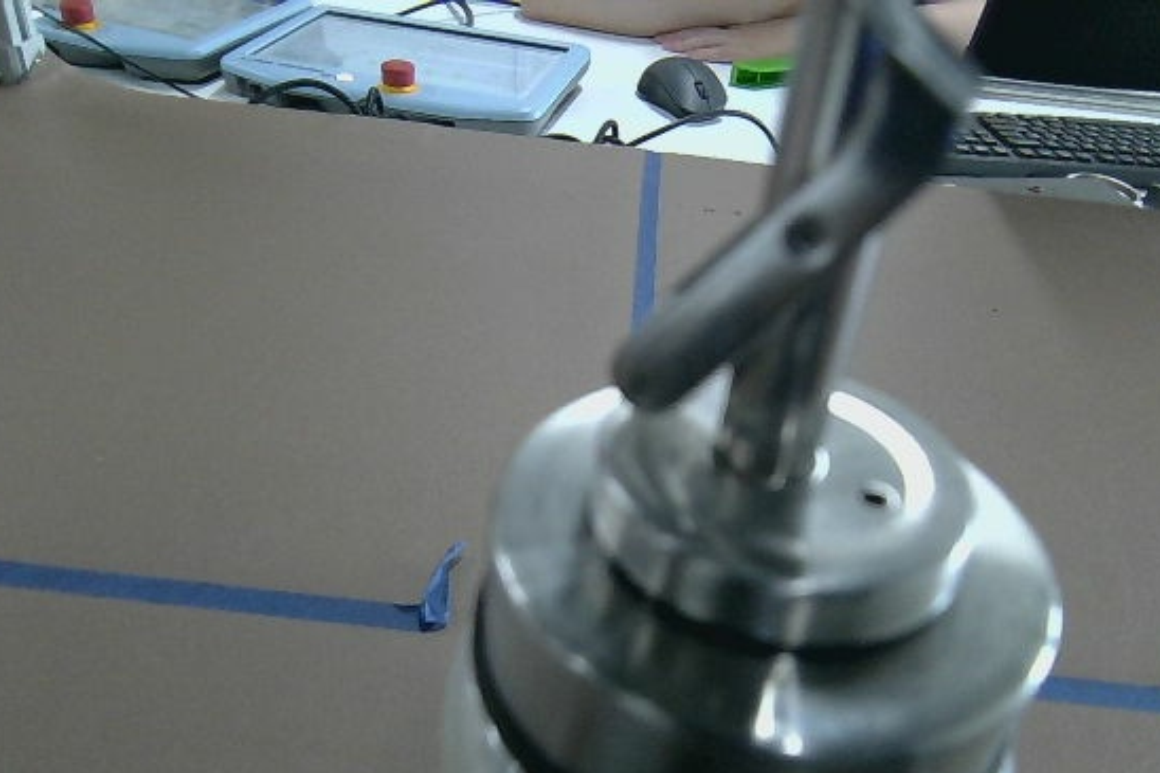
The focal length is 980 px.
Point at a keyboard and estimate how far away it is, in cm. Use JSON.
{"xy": [1006, 142], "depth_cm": 91.5}
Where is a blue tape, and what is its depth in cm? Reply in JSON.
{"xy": [426, 615], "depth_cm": 29.5}
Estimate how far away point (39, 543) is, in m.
0.30
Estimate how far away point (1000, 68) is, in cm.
66.1
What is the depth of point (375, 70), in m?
0.88
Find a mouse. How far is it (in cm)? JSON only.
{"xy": [680, 85], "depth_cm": 95.2}
